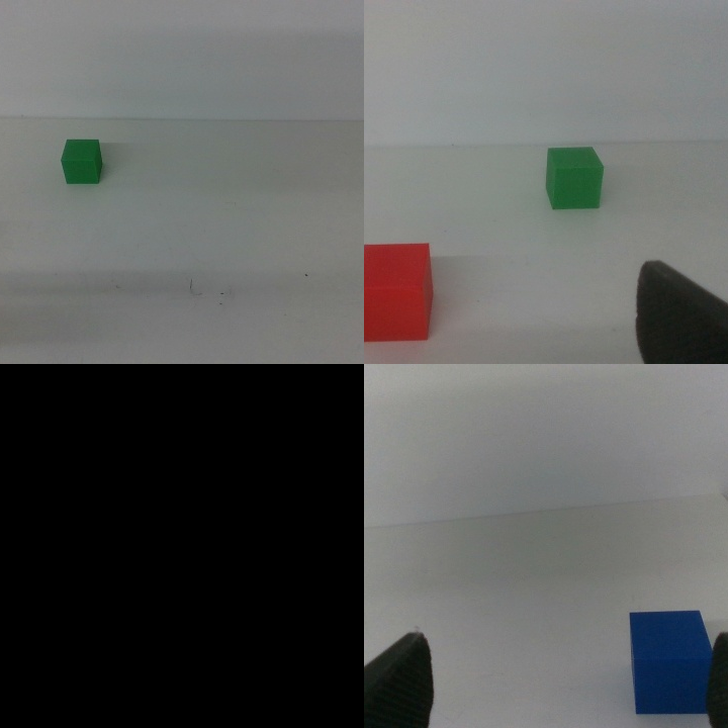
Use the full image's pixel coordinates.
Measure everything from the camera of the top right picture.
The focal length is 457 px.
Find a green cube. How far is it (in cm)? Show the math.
Position in the image: (573, 177)
Endpoints: (574, 148), (574, 208)
Size in pixels = 208 - 148 = 60 px
Real size ≈ 6.9 cm
Distance from the camera = focal length · real size / size in pixels = 457 · 6.9 / 60 = 52.6 cm
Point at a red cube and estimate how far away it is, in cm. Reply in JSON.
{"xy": [393, 289], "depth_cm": 32.0}
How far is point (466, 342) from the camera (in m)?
0.345
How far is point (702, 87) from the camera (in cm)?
63.4
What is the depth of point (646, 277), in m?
0.110
